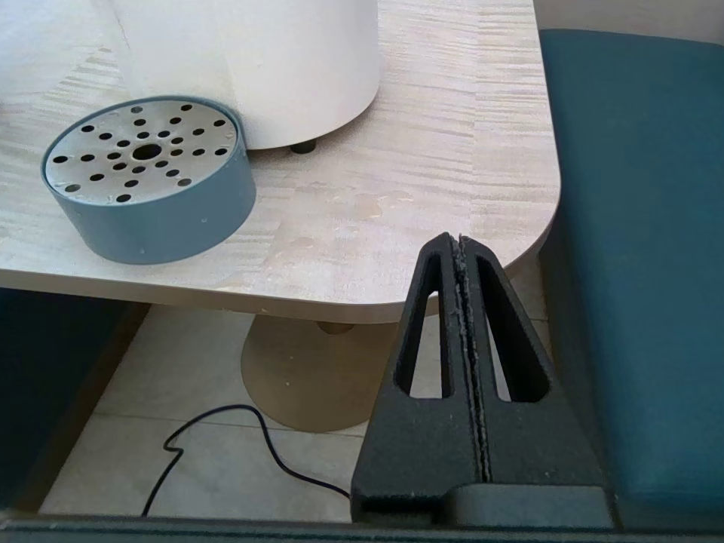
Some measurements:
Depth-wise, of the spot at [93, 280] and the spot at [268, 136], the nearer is the spot at [93, 280].
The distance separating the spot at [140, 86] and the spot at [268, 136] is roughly 9.6 cm.
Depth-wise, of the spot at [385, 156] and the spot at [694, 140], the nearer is the spot at [385, 156].
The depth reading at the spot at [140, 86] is 36.5 cm.
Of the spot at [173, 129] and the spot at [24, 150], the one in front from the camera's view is the spot at [173, 129].
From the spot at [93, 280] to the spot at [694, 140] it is 90.8 cm.
